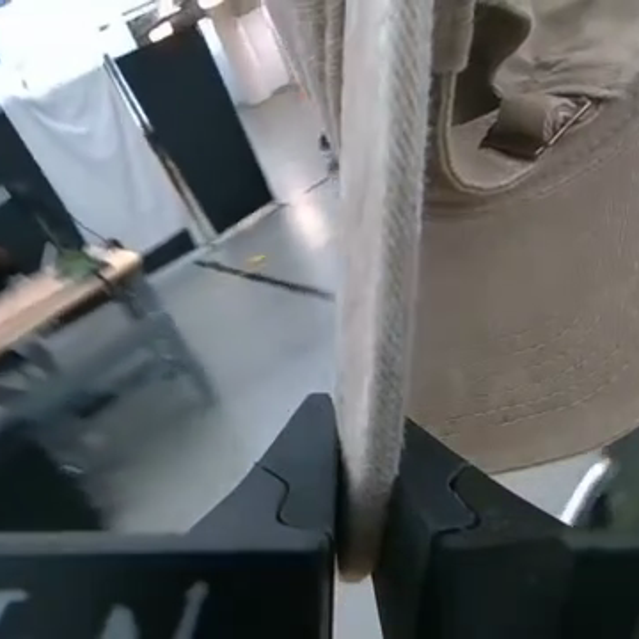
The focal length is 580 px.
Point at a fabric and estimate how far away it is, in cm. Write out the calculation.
Location: (73, 123)
Opposite edges: (54, 88), (151, 247)
Apparent size = sqrt((151 - 54)**2 + (247 - 88)**2) = 186 px
Actual size ~ 140.5 cm
Depth = focal length * actual size / apparent size = 580 * 140.5 / 186 = 438.1 cm
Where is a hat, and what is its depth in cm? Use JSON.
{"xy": [591, 109], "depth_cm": 14.4}
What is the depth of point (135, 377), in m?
3.23
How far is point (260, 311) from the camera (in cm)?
380.9
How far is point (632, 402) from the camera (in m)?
0.16
